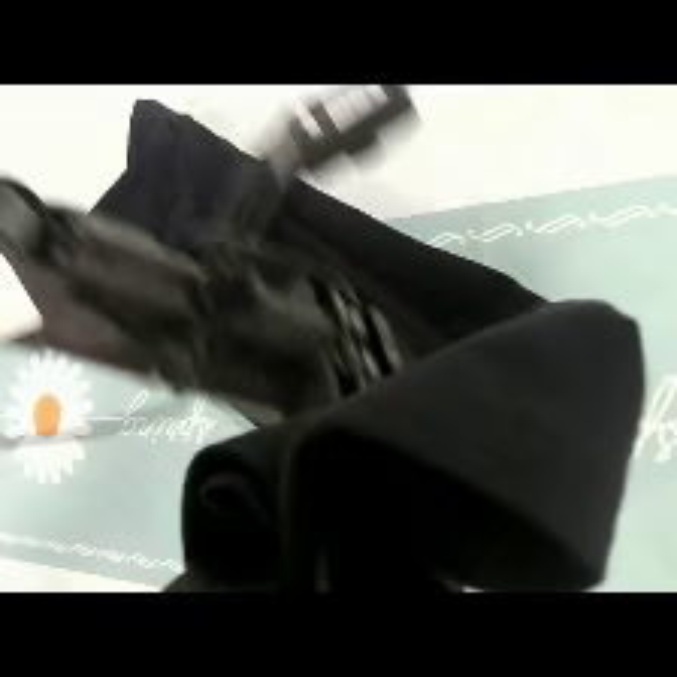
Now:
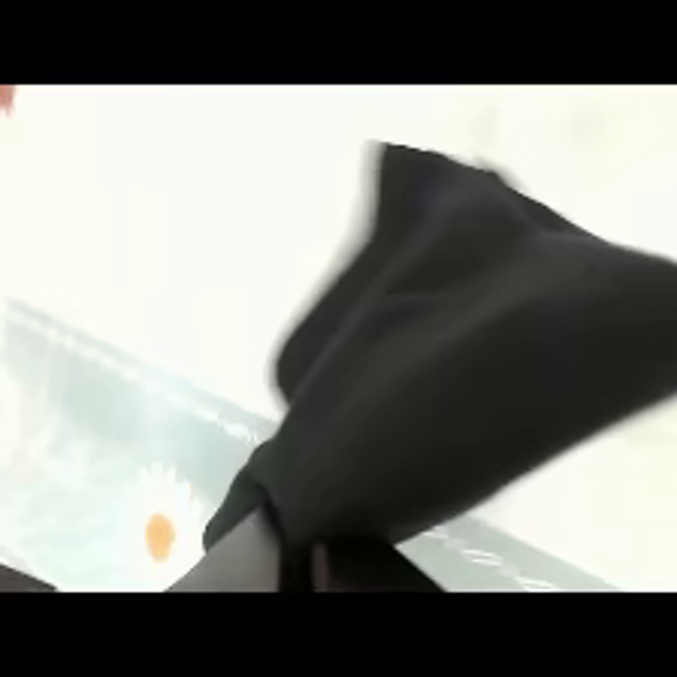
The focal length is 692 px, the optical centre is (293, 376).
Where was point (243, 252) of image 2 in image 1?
[78, 136]
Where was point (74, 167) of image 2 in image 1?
out of view
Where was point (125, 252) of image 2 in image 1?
out of view
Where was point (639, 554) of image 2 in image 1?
[410, 184]
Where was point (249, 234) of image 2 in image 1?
[80, 120]
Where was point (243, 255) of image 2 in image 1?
[79, 138]
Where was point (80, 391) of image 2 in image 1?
out of view
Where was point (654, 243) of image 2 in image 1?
out of view
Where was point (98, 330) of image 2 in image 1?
out of view
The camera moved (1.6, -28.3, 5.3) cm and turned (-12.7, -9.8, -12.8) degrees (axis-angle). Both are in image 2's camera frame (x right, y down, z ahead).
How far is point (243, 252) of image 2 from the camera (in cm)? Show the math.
Match in image 1: (78, 136)
Lens distortion: small
Corrected for the turn = (78, 136) rotated by (12.7, 9.8, 12.8) degrees = (265, -75)
Disparity in y = -75 - 252 = -327 px
Pixels from centre = -75 - 376 = -451 px
Depth = (focal length * move down - pixels from centre * move ahead) / disparity = (692 * (-28.3) - (-451) * 5.3) / (-327) = (-19583.6 - (-2390.3)) / (-327) = -17193.3 / (-327) = 52.6 cm
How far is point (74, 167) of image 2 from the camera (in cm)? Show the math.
Match in image 1: out of view, so can't triangulate
Depth by eye ~ 69.1 cm
